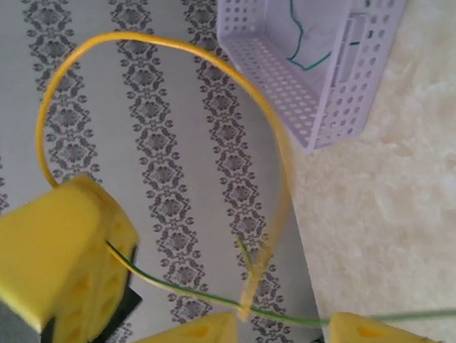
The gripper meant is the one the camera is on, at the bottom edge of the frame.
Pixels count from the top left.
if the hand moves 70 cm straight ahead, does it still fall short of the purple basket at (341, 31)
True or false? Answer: False.
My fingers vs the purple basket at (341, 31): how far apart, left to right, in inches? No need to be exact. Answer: Right: 2 in.
